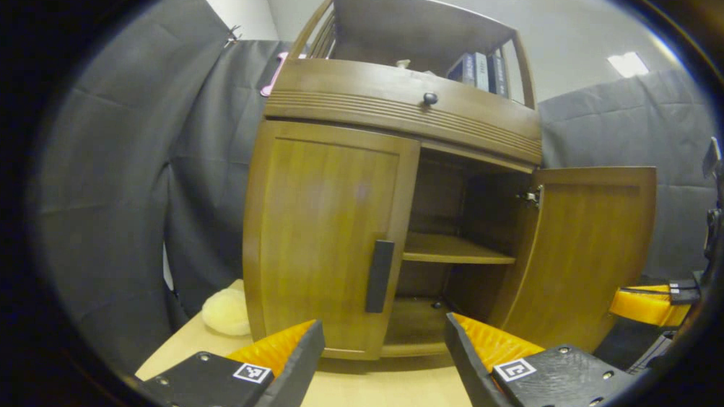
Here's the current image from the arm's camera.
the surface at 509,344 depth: 7.4cm.
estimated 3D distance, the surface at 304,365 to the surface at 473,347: 8.2cm.
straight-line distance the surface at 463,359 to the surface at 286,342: 8.8cm.
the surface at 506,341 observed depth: 7.7cm.
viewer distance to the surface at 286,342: 9.3cm.
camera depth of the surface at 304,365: 8.5cm.
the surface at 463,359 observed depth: 7.7cm.
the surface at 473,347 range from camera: 8.0cm.
